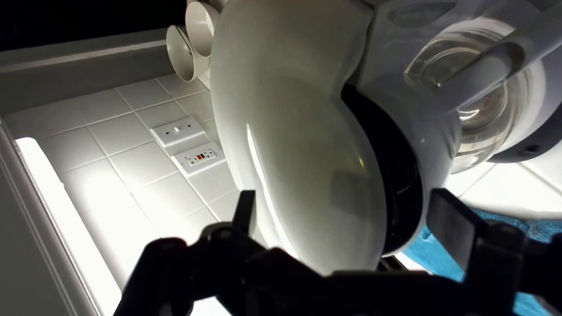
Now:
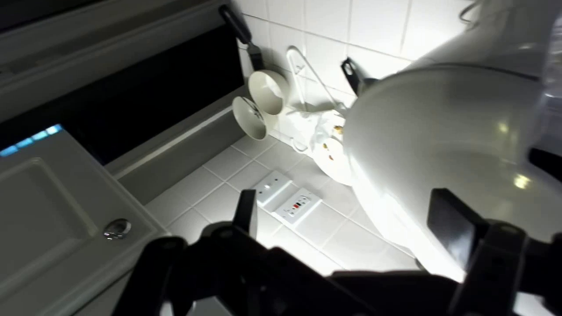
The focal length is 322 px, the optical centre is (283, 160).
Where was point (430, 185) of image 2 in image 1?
[259, 117]
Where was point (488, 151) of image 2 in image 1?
[308, 80]
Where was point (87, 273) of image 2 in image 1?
out of view
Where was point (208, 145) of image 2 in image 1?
[130, 70]
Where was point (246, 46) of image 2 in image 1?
out of view
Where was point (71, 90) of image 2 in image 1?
out of view
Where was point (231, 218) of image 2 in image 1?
[125, 151]
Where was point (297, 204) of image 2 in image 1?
[201, 156]
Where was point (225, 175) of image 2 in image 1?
[135, 105]
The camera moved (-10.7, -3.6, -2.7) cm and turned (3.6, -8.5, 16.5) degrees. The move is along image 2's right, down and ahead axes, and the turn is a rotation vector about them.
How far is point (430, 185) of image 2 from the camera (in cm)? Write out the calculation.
Match in image 1: (259, 117)
Lens distortion: small
With the camera's turn undone = (259, 117) rotated by (-3.6, 8.5, -16.5) degrees = (298, 139)
Parallax in x = 298 − 430 = -132 px
Pixels from centre = 298 − 283 = 15 px
Depth = (focal length × move right − pixels from centre × move ahead) ÷ parallax = (322 × (-10.7) − 15 × (-2.7)) ÷ (-132) = (-3445.4 − (-40.5)) ÷ (-132) = -3404.9 ÷ (-132) = 25.8 cm
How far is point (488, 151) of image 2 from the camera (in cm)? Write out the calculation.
Match in image 1: (308, 80)
Lens distortion: small
With the camera's turn undone = (308, 80) rotated by (-3.6, 8.5, -16.5) degrees = (334, 89)
Parallax in x = 334 − 488 = -154 px
Pixels from centre = 334 − 283 = 51 px
Depth = (focal length × move right − pixels from centre × move ahead) ÷ parallax = (322 × (-10.7) − 51 × (-2.7)) ÷ (-154) = (-3445.4 − (-137.7)) ÷ (-154) = -3307.7 ÷ (-154) = 21.5 cm
